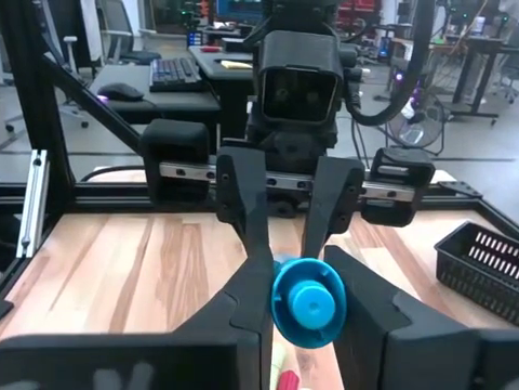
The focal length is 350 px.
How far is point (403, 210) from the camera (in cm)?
24.5
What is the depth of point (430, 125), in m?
3.25
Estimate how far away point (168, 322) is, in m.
0.38
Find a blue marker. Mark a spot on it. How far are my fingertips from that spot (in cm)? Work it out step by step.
Where the fingertips would meet: pixel (298, 256), depth ≈ 10.9 cm
Blue marker: pixel (309, 297), depth ≈ 7.5 cm
Ahead = object depth − fingertip depth = 7.5 − 10.9 = -3.4 cm
Right of the fingertips ≈ -0.1 cm
Down from the fingertips ≈ 0.3 cm
Total distance = √(ahead² + right² + down²) = √((-3.4)² + (-0.1)² + 0.3²) = 3.4 cm
